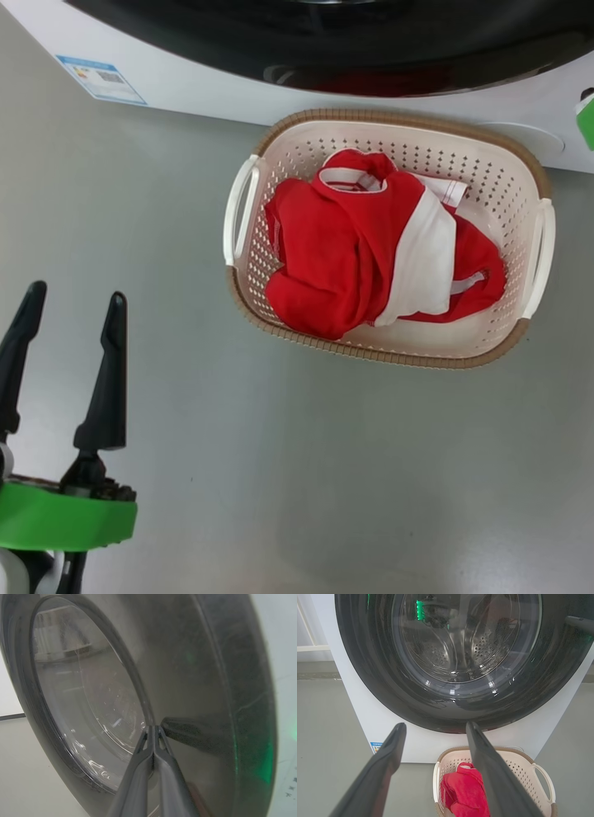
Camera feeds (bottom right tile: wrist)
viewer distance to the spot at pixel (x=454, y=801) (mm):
389
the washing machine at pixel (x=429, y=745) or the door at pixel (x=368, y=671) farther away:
washing machine
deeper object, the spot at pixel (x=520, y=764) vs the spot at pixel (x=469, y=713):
spot at pixel (x=520, y=764)
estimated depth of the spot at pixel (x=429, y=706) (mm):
391
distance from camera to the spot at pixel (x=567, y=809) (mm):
477
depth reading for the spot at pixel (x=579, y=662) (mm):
299
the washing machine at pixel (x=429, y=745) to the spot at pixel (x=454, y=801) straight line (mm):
183
